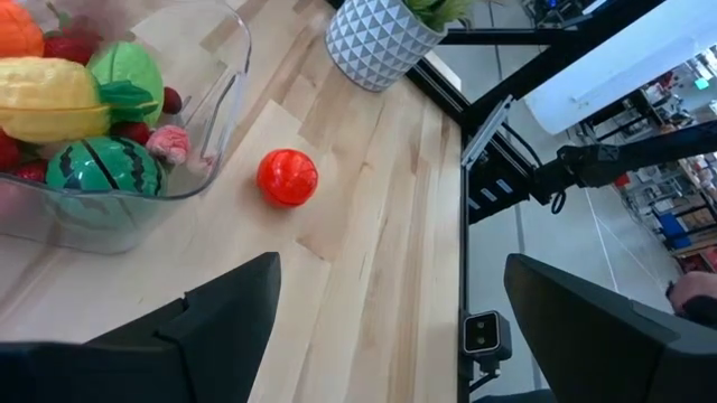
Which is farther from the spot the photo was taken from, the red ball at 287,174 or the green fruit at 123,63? The red ball is the farther one.
